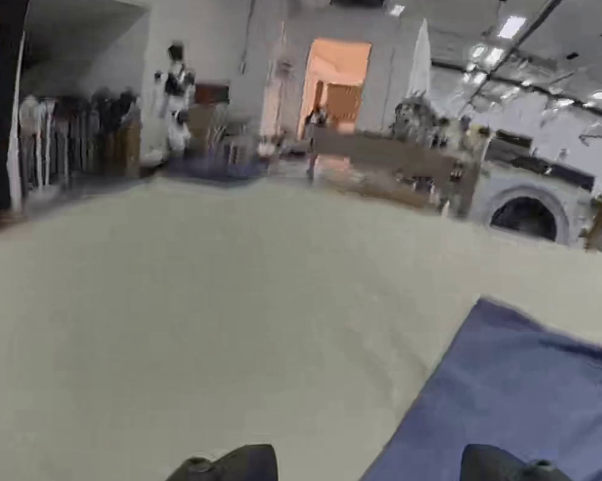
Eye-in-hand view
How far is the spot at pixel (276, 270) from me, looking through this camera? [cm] 53.2
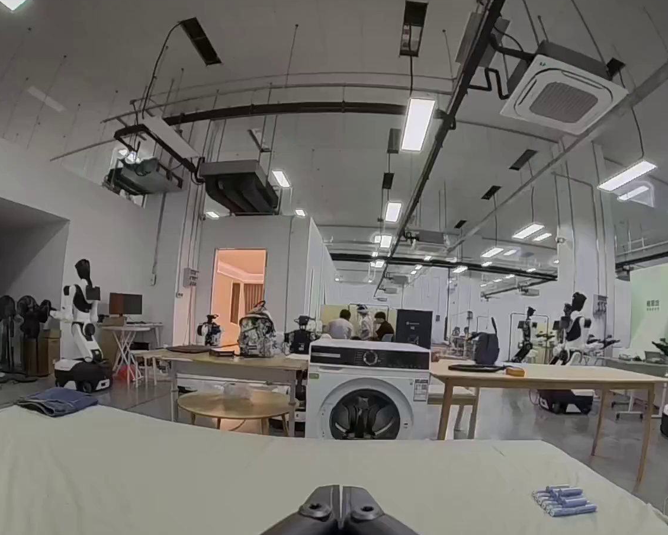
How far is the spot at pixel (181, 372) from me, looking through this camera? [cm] 171.2
